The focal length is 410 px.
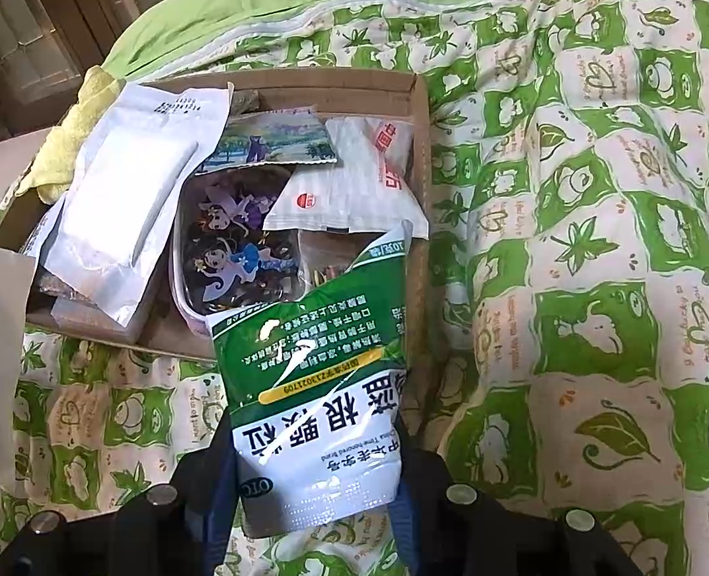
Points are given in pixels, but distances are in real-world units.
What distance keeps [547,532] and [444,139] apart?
246 millimetres

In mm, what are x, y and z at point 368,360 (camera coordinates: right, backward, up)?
(3, -92, -17)

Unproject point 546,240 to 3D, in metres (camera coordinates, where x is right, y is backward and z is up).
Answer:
(0.081, -0.157, 0.020)

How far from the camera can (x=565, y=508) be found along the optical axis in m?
0.090

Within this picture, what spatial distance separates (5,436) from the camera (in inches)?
5.13

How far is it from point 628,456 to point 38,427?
28.7 centimetres

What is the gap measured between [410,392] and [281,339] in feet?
0.348

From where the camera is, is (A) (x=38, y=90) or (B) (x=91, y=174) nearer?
(B) (x=91, y=174)

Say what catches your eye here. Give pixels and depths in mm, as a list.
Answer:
- cartoon pouch (237, 242): 201 mm

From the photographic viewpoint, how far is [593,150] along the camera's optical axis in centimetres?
15.7

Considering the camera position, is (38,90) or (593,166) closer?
(593,166)

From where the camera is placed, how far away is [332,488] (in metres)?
0.084

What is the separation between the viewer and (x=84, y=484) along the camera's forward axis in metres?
0.168

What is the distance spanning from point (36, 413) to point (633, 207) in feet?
1.075

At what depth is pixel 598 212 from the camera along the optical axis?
0.141m

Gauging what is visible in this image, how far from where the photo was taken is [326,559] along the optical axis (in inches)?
5.70

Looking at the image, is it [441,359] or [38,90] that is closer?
[441,359]

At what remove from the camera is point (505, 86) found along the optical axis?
0.793 ft
